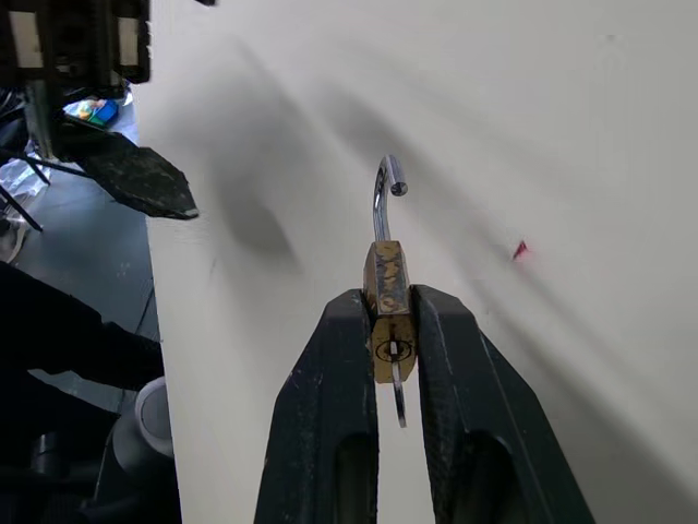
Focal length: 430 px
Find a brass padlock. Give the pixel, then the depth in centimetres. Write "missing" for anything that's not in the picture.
column 389, row 293, 9.2 centimetres
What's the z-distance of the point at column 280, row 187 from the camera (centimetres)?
21.8
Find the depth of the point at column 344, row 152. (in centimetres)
20.6
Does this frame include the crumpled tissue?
No
